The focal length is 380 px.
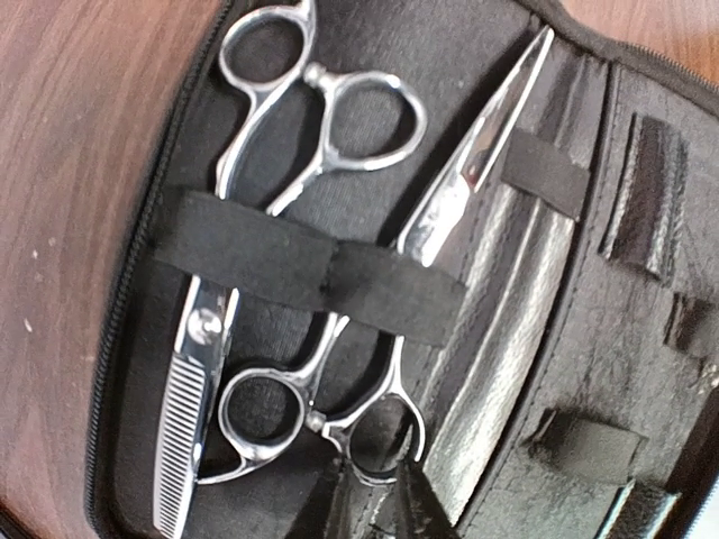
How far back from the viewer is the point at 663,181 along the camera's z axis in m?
0.095

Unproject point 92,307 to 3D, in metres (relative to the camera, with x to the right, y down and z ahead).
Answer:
(-0.077, 0.007, 0.086)

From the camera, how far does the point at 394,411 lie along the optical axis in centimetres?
9.9

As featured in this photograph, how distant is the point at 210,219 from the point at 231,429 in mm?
52

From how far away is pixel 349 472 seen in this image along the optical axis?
9.9cm

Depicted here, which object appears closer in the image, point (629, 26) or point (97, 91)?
point (97, 91)

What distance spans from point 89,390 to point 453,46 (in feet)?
0.477

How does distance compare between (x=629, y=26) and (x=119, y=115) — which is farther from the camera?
(x=629, y=26)

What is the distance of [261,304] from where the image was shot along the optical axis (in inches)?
3.43

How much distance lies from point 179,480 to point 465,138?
12.0 centimetres

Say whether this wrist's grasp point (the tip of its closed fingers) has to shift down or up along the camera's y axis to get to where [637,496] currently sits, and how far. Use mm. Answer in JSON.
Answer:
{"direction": "down", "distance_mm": 22}

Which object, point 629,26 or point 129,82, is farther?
point 629,26

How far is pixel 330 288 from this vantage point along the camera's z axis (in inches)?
3.55

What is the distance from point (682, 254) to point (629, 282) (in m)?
0.024

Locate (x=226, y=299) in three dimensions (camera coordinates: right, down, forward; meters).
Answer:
(-0.032, 0.004, 0.081)

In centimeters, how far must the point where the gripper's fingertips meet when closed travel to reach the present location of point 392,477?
1.1

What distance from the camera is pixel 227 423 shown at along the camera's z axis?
0.285 feet

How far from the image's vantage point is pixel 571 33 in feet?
0.316

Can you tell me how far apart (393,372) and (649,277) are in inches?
3.40

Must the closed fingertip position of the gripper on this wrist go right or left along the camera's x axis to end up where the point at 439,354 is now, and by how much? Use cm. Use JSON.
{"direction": "right", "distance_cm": 1.8}

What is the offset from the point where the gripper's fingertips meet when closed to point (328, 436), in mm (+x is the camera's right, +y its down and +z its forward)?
(-12, -12, 2)

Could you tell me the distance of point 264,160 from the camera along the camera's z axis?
0.083 meters

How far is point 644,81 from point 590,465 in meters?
0.130

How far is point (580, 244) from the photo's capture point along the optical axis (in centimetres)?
10.2

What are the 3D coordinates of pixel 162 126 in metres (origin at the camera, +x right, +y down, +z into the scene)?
(-0.055, -0.041, 0.085)
